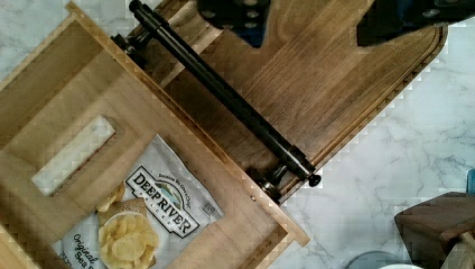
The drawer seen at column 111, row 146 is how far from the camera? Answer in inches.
17.7 in

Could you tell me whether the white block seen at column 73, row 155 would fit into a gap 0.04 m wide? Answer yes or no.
yes

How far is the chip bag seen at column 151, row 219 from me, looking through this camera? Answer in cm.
39.8 cm

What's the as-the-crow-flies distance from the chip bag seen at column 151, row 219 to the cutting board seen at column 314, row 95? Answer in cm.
25.5 cm

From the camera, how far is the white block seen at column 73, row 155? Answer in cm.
41.5 cm

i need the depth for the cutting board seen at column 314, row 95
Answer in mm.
458 mm

